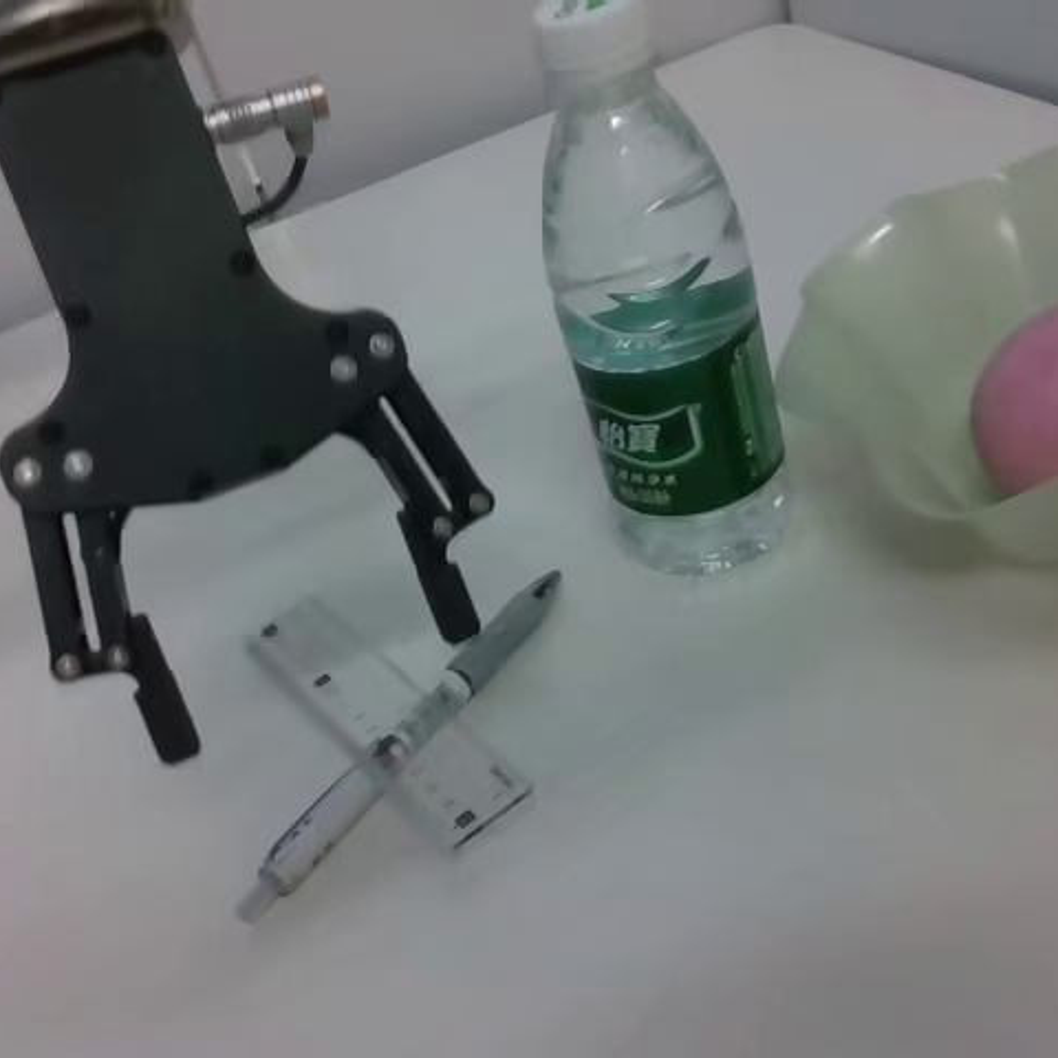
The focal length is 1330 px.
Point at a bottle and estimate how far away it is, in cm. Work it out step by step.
Location: (642, 230)
Edge pixels: (556, 302), (747, 259)
Apparent size = sqrt((747 - 556)**2 + (302 - 259)**2) = 196 px
Actual size ~ 5.7 cm
Distance from the camera = focal length * actual size / apparent size = 1330 * 5.7 / 196 = 38.7 cm
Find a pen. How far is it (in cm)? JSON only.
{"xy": [338, 810], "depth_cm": 38.5}
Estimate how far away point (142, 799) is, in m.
0.421
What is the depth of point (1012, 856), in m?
0.323
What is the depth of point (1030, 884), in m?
0.315
